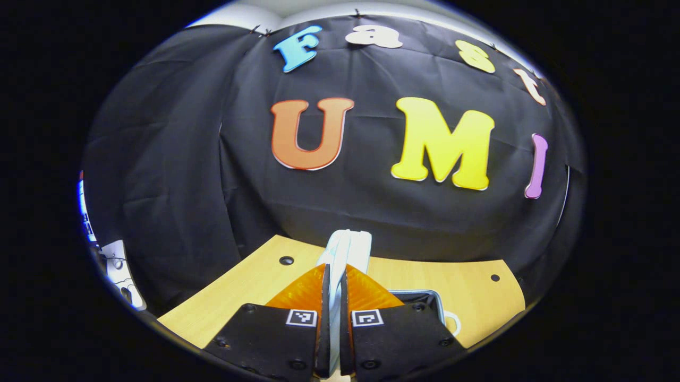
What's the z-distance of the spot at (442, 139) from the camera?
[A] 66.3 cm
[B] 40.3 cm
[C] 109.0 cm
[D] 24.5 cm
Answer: [B] 40.3 cm
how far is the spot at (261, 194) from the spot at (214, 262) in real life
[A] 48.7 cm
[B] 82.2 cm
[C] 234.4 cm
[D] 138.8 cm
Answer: [A] 48.7 cm
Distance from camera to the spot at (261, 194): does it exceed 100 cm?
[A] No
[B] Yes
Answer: [A] No
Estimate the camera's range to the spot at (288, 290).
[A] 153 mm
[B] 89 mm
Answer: [B] 89 mm
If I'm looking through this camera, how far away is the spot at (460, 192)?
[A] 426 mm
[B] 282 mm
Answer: [A] 426 mm
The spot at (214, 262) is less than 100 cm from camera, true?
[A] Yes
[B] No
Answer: [A] Yes
